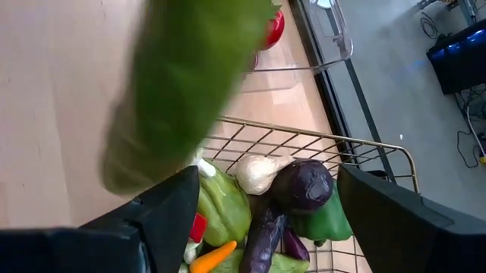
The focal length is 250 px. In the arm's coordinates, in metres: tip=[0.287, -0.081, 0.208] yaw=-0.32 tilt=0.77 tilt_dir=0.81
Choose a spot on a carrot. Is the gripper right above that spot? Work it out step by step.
Carrot: pixel (209, 260)
Spot straight below the gripper: (183, 203)
Gap right in the picture: about 0.025 m
Gap up in the picture: about -0.058 m
Picture right, in the arm's axes = (cos(yaw), sin(yaw)) = (cos(-0.32), sin(-0.32)) = (0.949, -0.315)
Picture up, in the arm's axes = (-sin(yaw), cos(yaw)) = (0.315, 0.949)
Move = gap right * picture right + gap up * picture up = 0.025 * (0.949, -0.315) + (-0.058) * (0.315, 0.949) = (0.005, -0.063) m
Target = tip + move = (0.287, -0.081) + (0.005, -0.063) = (0.292, -0.144) m
Distance to move = sqrt(0.005^2 + (-0.063)^2) = 0.063 m
Lined up (within 0.02 m)? 0.063 >= 0.02, so no
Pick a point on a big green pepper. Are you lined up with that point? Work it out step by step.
Big green pepper: pixel (223, 205)
Spot straight below the gripper: (183, 203)
Gap right in the picture: about 0.032 m
Gap up in the picture: about -0.004 m
Picture right, in the arm's axes = (cos(yaw), sin(yaw)) = (cos(-0.32), sin(-0.32)) = (0.949, -0.315)
Picture up, in the arm's axes = (-sin(yaw), cos(yaw)) = (0.315, 0.949)
Move = gap right * picture right + gap up * picture up = 0.032 * (0.949, -0.315) + (-0.004) * (0.315, 0.949) = (0.029, -0.014) m
Target = tip + move = (0.287, -0.081) + (0.029, -0.014) = (0.316, -0.095) m
Distance to move = sqrt(0.029^2 + (-0.014)^2) = 0.032 m
Lined up (within 0.02 m)? 0.032 >= 0.02, so no
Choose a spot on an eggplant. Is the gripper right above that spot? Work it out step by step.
Eggplant: pixel (301, 189)
Spot straight below the gripper: (183, 203)
Gap right in the picture: about 0.106 m
Gap up in the picture: about 0.013 m
Picture right, in the arm's axes = (cos(yaw), sin(yaw)) = (cos(-0.32), sin(-0.32)) = (0.949, -0.315)
Picture up, in the arm's axes = (-sin(yaw), cos(yaw)) = (0.315, 0.949)
Move = gap right * picture right + gap up * picture up = 0.106 * (0.949, -0.315) + 0.013 * (0.315, 0.949) = (0.105, -0.021) m
Target = tip + move = (0.287, -0.081) + (0.105, -0.021) = (0.392, -0.102) m
Distance to move = sqrt(0.105^2 + (-0.021)^2) = 0.107 m
Lined up (within 0.02 m)? 0.107 >= 0.02, so no
